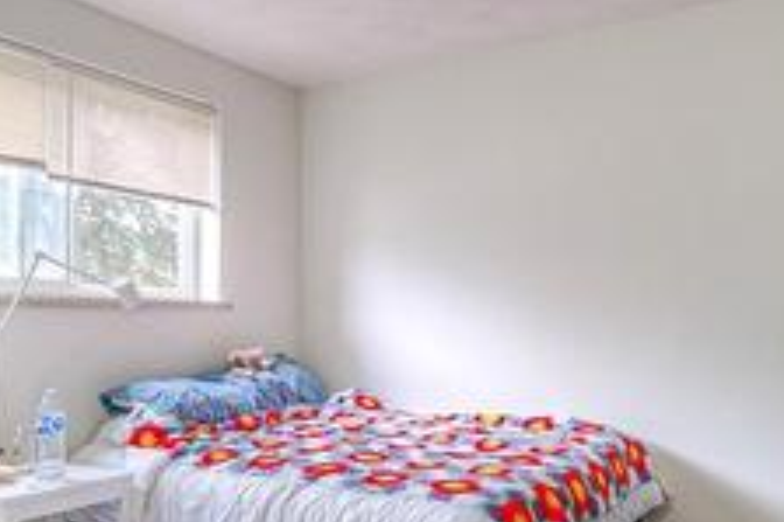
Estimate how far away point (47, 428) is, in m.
2.762
